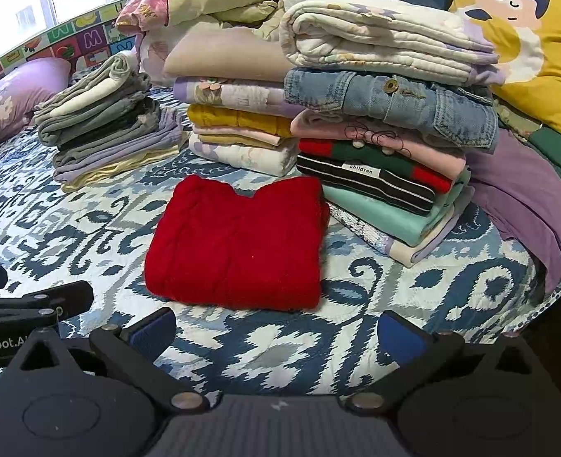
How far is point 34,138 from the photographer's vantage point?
2.828 ft

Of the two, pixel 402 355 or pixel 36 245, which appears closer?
pixel 402 355

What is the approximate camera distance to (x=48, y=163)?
65.5 cm

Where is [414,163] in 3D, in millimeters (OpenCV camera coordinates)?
(141, -69, 300)

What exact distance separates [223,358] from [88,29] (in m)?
1.828

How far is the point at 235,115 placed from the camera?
1.429 ft

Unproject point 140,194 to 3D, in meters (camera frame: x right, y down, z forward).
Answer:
(-0.239, -0.059, 0.490)

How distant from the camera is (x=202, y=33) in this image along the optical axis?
402mm

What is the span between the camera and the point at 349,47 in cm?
26.5

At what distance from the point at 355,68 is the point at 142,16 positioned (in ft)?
2.248

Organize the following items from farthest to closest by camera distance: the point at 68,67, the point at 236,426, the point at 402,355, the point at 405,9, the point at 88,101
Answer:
the point at 68,67 → the point at 88,101 → the point at 405,9 → the point at 402,355 → the point at 236,426

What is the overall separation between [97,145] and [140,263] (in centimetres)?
31.1

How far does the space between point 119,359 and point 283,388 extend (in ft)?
0.735

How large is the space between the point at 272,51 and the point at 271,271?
0.884ft

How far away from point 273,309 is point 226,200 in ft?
0.484

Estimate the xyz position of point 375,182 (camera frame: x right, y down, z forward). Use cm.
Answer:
(10.6, -5.2, 33.1)

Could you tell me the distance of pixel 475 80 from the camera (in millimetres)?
243

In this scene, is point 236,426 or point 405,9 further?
point 405,9

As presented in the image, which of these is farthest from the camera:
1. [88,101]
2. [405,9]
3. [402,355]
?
[88,101]

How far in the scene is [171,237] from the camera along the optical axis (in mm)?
317

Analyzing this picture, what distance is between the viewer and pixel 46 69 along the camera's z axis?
3.355 ft

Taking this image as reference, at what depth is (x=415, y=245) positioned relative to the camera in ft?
1.063

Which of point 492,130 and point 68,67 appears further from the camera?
point 68,67
